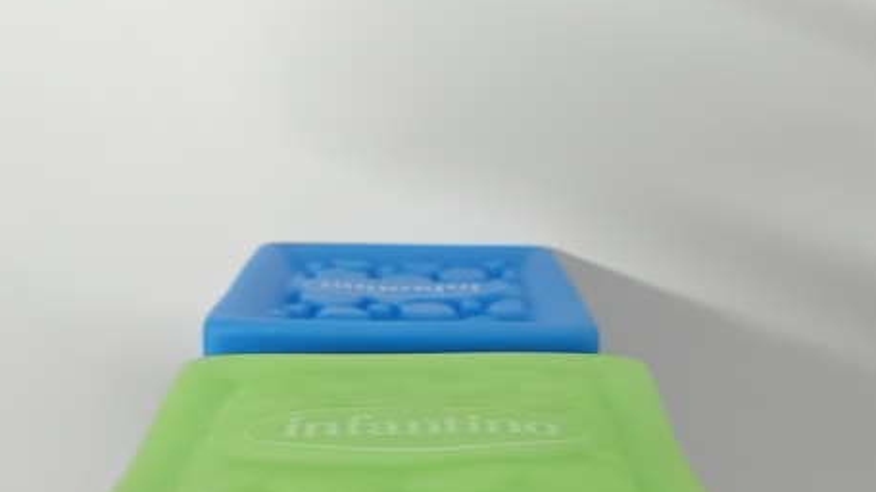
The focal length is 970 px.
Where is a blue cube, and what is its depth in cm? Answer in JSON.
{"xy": [304, 295], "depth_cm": 14.5}
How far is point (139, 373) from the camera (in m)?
0.181
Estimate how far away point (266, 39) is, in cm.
16.5
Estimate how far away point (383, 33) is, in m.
0.165
